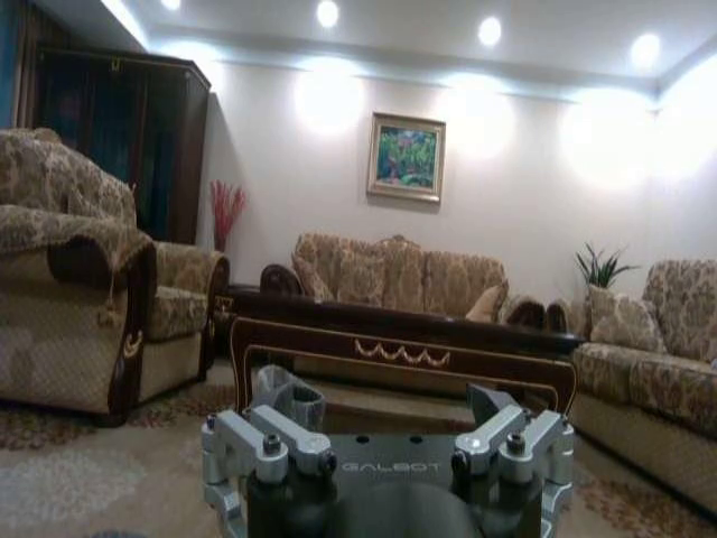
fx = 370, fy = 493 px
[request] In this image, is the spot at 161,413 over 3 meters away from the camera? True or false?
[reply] false
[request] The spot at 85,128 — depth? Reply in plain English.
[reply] The range from the camera to the spot at 85,128 is 3.48 meters.
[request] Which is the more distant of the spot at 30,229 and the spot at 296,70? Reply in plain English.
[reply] When the spot at 30,229 and the spot at 296,70 are compared by camera distance, the farther is the spot at 296,70.
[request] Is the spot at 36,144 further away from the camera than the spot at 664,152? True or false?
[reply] false
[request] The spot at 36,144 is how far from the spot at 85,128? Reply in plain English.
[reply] Measured in 3D, the distance from the spot at 85,128 to the spot at 36,144 is 2.09 meters.
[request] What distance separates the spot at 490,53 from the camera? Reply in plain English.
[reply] Seen from the camera, the spot at 490,53 lies at a depth of 3.63 meters.
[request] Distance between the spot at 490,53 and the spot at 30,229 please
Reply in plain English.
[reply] The direct distance between the spot at 490,53 and the spot at 30,229 works out to 3.74 meters.
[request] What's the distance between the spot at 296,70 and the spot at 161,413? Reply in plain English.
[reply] A string stretched from the spot at 296,70 to the spot at 161,413 would measure 3.02 meters.
